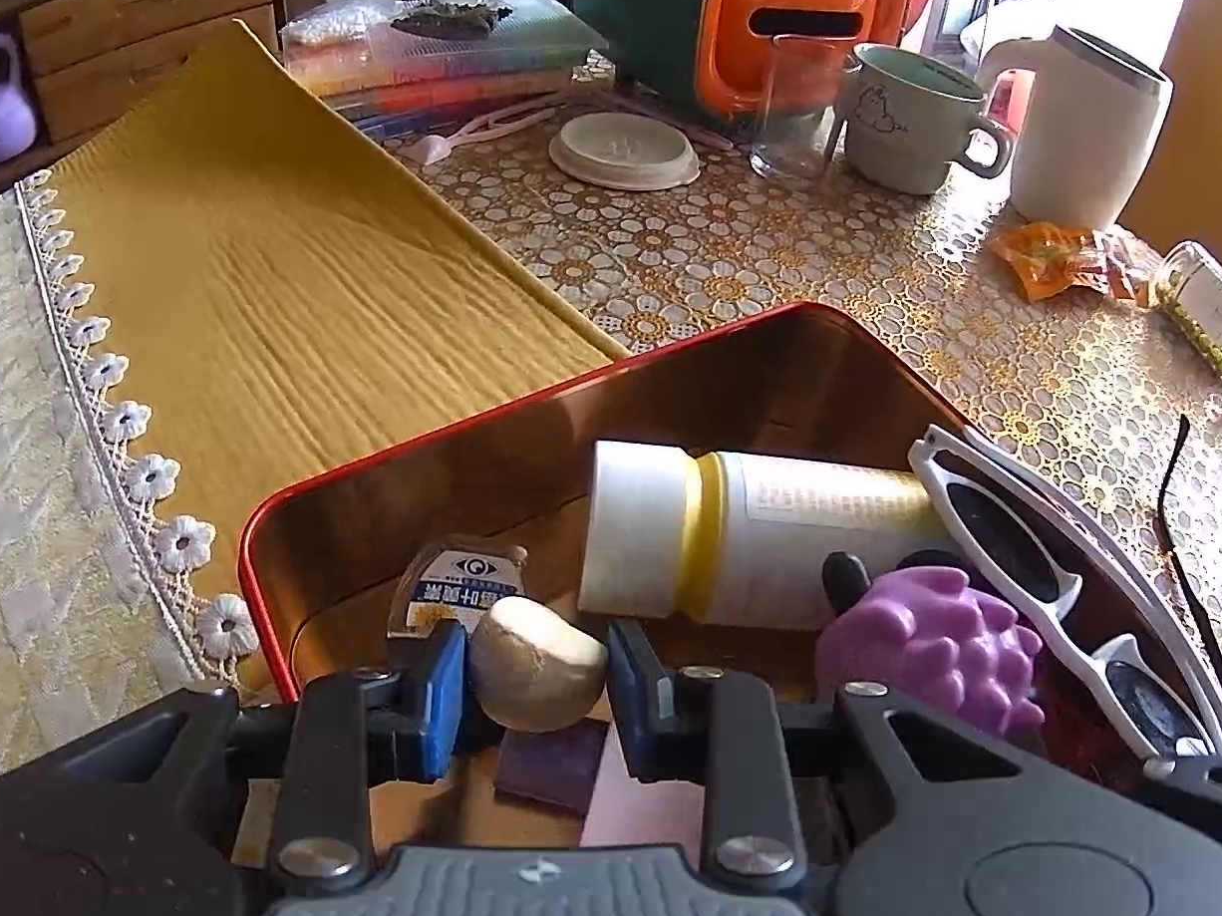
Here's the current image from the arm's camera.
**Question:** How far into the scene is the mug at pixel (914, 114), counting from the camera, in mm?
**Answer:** 351 millimetres

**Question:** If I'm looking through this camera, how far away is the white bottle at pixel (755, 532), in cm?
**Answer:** 16.7 centimetres

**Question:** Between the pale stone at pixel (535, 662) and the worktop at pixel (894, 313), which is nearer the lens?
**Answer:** the pale stone

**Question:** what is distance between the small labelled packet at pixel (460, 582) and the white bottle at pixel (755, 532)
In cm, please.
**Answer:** 7.3 centimetres

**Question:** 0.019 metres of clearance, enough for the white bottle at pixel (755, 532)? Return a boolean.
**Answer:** false

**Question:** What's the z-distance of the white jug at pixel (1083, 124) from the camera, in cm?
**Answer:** 32.3 centimetres

